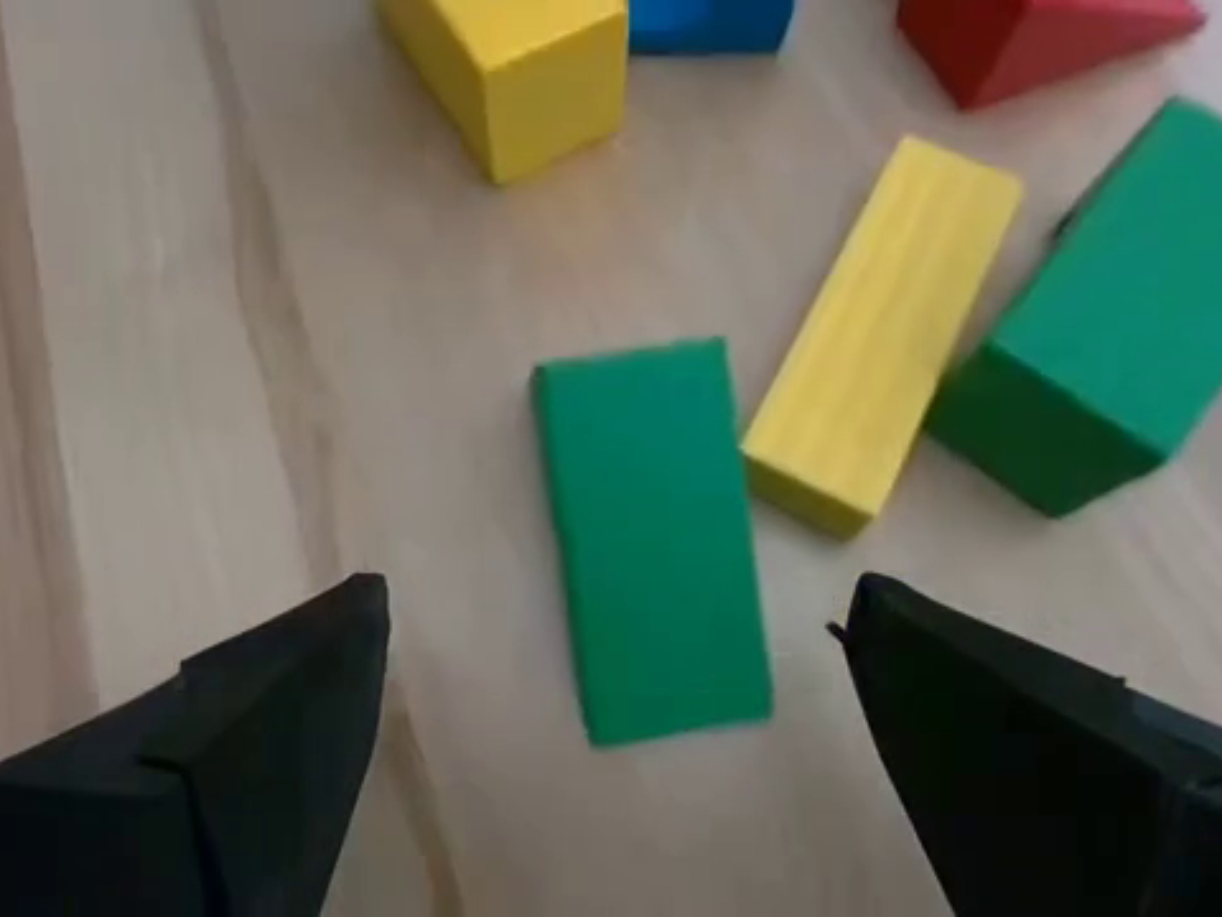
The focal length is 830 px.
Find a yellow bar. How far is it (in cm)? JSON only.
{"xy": [882, 332], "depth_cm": 13.9}
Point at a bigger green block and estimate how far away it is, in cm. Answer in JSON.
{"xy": [1134, 291], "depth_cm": 12.2}
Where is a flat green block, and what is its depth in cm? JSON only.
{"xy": [653, 533], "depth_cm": 12.7}
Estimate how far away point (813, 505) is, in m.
0.134
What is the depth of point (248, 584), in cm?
13.8
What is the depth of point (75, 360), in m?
0.154
